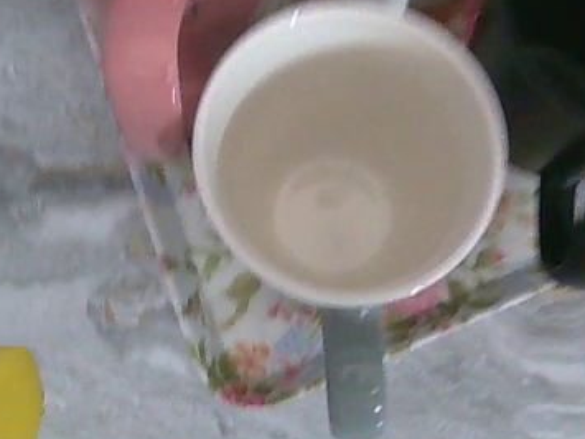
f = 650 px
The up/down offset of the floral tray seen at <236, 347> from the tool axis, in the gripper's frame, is 104 millimetres down.
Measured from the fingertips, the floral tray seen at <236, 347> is 164 millimetres away.
